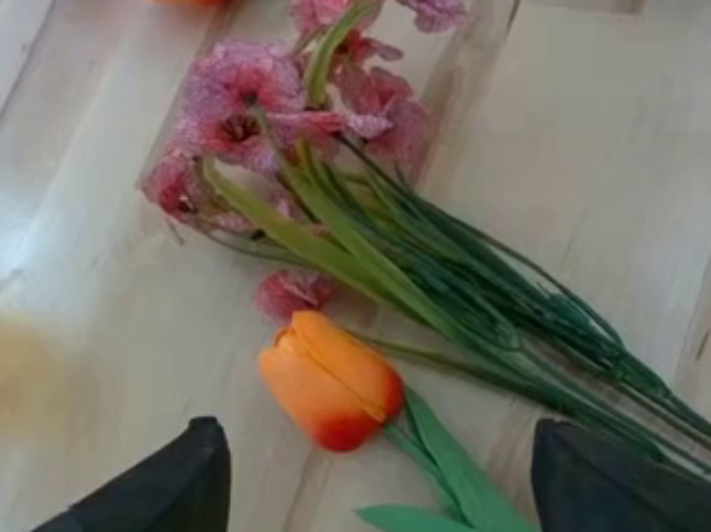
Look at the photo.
Q: How wide does the loose orange bud measure?
A: roughly 4.3 cm
Q: The loose orange bud is how far from the camera?
A: roughly 22.0 cm
